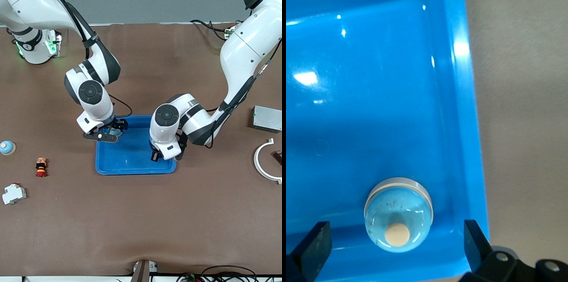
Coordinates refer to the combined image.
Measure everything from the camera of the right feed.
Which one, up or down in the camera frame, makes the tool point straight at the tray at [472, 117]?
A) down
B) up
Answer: B
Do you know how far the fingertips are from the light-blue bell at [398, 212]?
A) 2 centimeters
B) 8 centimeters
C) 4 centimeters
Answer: A
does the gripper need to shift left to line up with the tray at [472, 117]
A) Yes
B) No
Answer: B
